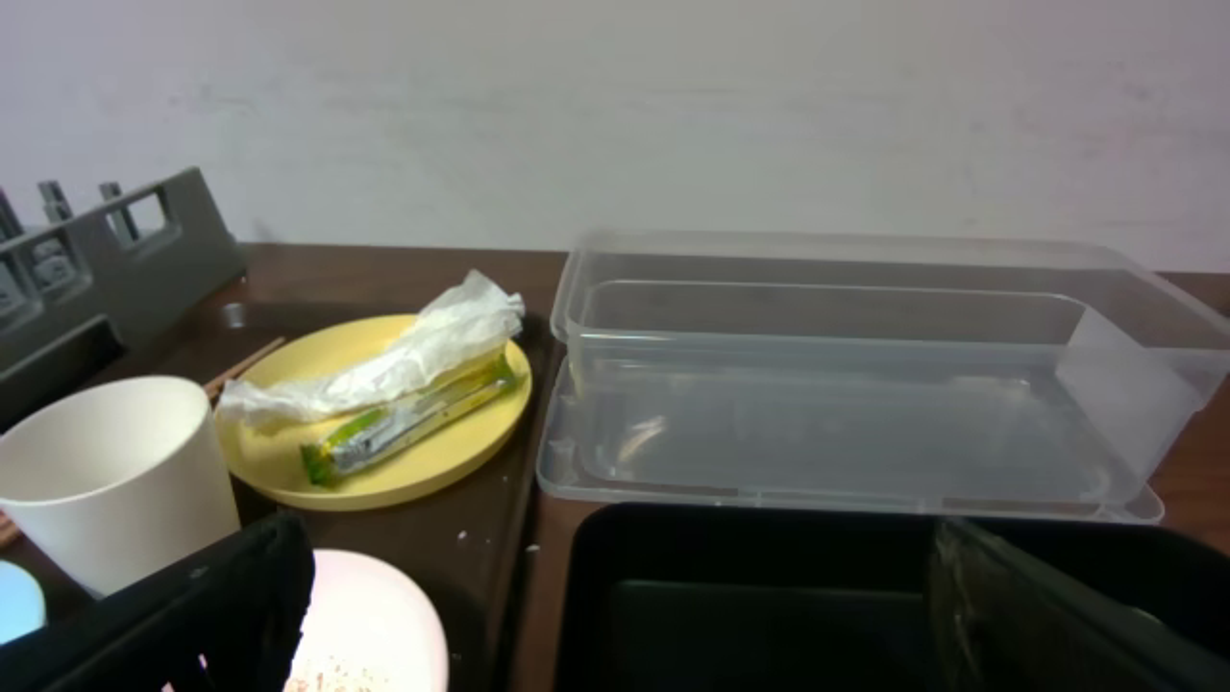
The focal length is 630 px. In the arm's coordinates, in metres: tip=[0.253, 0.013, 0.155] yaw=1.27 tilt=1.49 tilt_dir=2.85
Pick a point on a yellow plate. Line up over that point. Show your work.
Yellow plate: pixel (454, 450)
Where the gripper would land: below the picture
Error right in the picture ≈ -0.096 m
Error up in the picture ≈ 0.216 m
Picture right, in the arm's axes = (cos(yaw), sin(yaw)) = (cos(1.27), sin(1.27)) = (0.296, 0.955)
Picture up, in the arm's axes = (-sin(yaw), cos(yaw)) = (-0.955, 0.296)
Move = error right × picture right + error up × picture up = -0.096 × (0.296, 0.955) + 0.216 × (-0.955, 0.296) = (-0.235, -0.028) m
New position = tip + move = (0.253, 0.013) + (-0.235, -0.028) = (0.018, -0.015) m
Length of the move = √((-0.235)² + (-0.028)²) = 0.237 m
Lined up before the move (within 0.02 m)? 0.237 ≥ 0.02, so no
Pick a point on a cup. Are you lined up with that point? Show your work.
Cup: pixel (118, 498)
Where the gripper would land: below the picture
Error right in the picture ≈ -0.182 m
Error up in the picture ≈ 0.102 m
Picture right, in the arm's axes = (cos(yaw), sin(yaw)) = (cos(1.27), sin(1.27)) = (0.296, 0.955)
Picture up, in the arm's axes = (-sin(yaw), cos(yaw)) = (-0.955, 0.296)
Move = error right × picture right + error up × picture up = -0.182 × (0.296, 0.955) + 0.102 × (-0.955, 0.296) = (-0.151, -0.144) m
New position = tip + move = (0.253, 0.013) + (-0.151, -0.144) = (0.102, -0.131) m
Length of the move = √((-0.151)² + (-0.144)²) = 0.209 m
Lined up (within 0.02 m)? 0.209 ≥ 0.02, so no
